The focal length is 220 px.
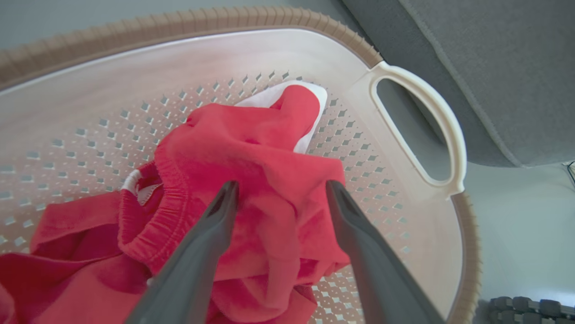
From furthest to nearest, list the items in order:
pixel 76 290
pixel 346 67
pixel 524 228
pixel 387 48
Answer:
pixel 524 228
pixel 387 48
pixel 346 67
pixel 76 290

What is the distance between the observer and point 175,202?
114mm

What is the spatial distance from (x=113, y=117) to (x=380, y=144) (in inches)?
7.30

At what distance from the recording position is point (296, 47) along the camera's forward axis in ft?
0.50

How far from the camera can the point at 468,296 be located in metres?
0.13

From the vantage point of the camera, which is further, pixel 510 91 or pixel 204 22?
pixel 510 91

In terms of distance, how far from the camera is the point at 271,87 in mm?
184

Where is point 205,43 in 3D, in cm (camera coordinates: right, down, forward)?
(-4.2, -5.8, 11.4)

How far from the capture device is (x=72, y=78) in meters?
0.09

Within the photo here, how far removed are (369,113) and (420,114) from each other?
0.28m

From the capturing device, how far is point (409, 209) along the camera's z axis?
0.18 meters

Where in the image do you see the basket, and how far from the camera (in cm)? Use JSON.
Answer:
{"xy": [112, 76], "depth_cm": 9.8}

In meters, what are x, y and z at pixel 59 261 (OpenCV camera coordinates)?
(-0.121, 0.057, 0.111)

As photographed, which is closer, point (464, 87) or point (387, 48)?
point (464, 87)

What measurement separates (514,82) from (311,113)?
0.28 meters

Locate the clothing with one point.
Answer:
[269,148]

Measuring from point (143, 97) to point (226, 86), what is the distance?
0.05 m

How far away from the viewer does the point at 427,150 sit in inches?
16.02

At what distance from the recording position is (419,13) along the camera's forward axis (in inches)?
11.17
